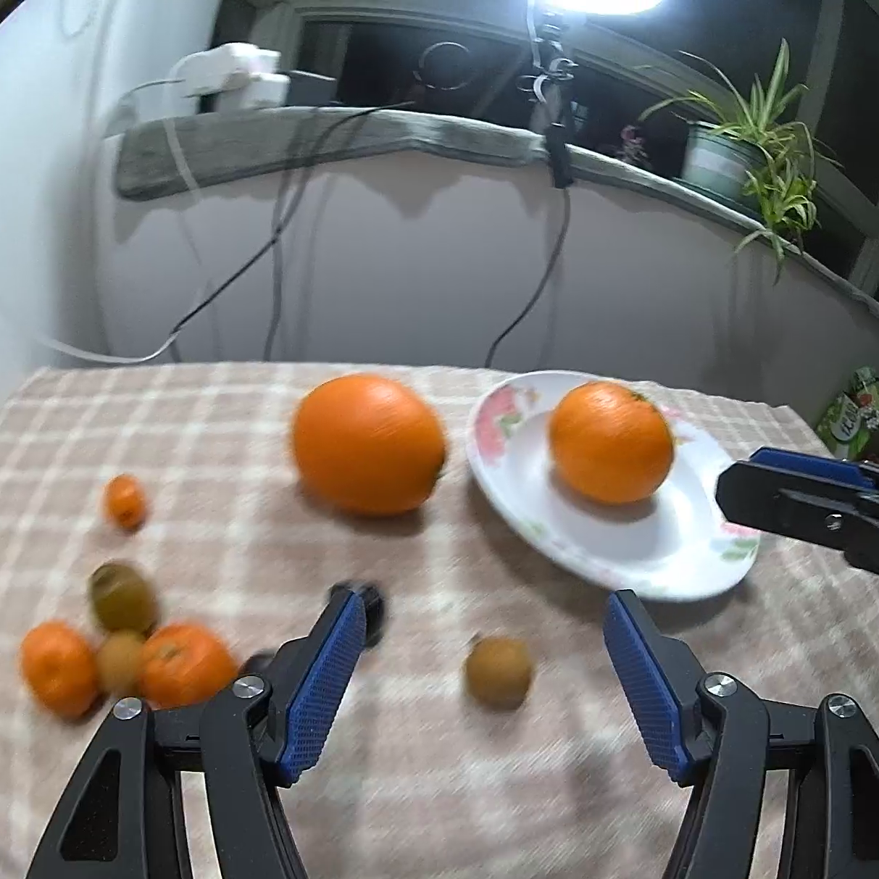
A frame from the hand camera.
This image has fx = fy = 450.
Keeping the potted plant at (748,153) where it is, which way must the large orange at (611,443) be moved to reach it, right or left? right
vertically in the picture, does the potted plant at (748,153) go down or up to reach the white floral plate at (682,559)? down
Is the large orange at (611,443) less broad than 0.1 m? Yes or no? yes
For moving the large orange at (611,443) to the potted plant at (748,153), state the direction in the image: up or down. up
